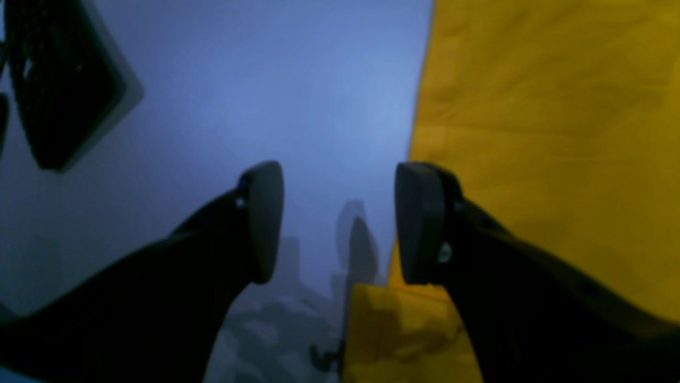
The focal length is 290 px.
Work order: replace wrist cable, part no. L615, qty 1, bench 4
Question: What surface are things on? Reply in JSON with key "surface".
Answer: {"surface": "smooth pale grey tabletop"}

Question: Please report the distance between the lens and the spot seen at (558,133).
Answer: around 15.8 cm

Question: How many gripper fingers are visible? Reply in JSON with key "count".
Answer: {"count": 2}

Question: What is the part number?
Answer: The part number is L615.

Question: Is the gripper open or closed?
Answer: It is open

